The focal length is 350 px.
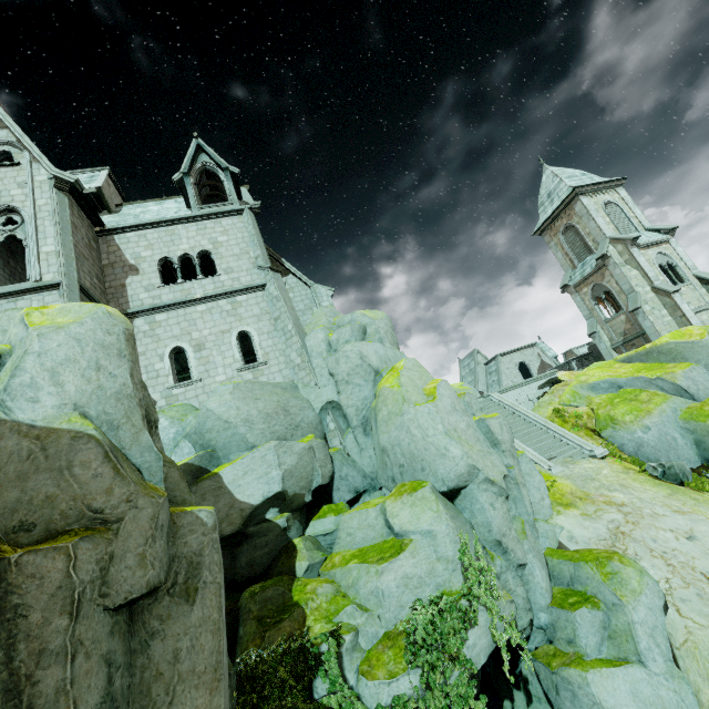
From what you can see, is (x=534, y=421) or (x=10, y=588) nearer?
(x=10, y=588)

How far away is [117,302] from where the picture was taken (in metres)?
17.3

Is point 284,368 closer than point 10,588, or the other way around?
point 10,588

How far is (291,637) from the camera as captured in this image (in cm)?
803

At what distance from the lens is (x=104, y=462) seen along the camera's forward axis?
4820mm

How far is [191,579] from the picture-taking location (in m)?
5.24

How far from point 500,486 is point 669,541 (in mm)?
5994

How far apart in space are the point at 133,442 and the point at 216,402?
292 inches

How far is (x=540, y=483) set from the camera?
13.4 metres

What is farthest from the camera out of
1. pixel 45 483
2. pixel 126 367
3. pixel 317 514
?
pixel 317 514

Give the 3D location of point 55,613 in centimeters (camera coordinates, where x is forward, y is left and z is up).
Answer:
(360, 303, -262)

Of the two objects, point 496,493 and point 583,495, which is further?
point 583,495

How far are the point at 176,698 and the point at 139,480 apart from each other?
275 cm

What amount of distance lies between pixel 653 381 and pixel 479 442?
13.9 meters

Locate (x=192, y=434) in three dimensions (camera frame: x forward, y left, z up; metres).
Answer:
(13.32, 6.10, -3.02)

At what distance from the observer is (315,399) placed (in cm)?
1605

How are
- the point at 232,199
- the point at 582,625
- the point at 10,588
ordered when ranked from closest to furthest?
the point at 10,588 < the point at 582,625 < the point at 232,199

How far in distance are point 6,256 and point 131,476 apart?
18.6m

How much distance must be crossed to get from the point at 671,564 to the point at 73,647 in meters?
14.5

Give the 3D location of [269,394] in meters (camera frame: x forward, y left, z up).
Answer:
(14.47, 3.46, -1.65)

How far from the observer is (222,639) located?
207 inches

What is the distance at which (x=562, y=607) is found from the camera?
1009cm

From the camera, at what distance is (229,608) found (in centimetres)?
949
